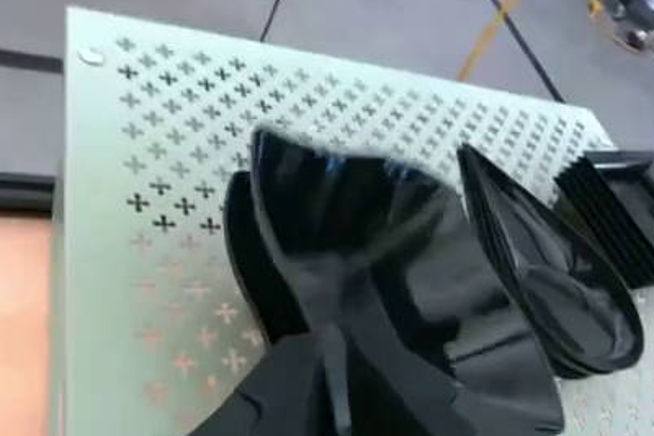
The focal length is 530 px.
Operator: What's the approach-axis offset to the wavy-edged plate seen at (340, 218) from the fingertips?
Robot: The wavy-edged plate seen at (340, 218) is 2.1 inches ahead.
